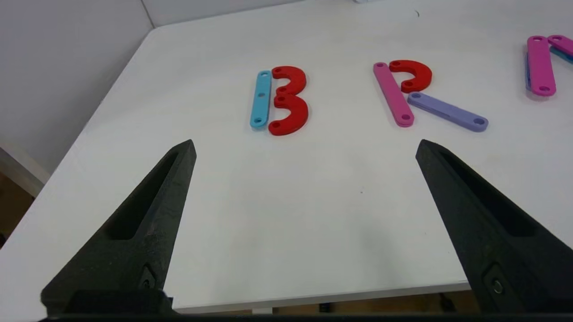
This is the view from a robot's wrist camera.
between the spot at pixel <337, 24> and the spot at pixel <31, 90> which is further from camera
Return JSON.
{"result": "spot at pixel <337, 24>"}
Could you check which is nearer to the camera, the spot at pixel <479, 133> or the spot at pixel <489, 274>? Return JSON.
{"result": "spot at pixel <489, 274>"}
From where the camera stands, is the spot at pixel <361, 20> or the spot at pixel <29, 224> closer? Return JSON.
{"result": "spot at pixel <29, 224>"}
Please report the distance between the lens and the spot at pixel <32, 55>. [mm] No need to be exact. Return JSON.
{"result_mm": 389}
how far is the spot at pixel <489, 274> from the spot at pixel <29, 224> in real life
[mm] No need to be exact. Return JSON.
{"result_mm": 385}
